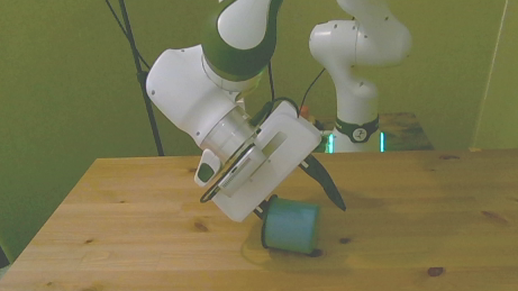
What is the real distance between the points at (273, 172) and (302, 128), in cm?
8.3
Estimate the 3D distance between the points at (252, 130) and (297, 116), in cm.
6.9
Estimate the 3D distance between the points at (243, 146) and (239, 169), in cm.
4.1
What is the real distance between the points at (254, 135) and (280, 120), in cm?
4.8
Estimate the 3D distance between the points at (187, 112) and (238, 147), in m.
0.088
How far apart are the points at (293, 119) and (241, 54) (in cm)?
11.8
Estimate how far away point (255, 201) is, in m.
0.685
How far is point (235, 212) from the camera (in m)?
0.700
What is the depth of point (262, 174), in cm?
66.3
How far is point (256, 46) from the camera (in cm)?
56.2
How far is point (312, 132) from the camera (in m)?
0.627
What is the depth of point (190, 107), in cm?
62.2
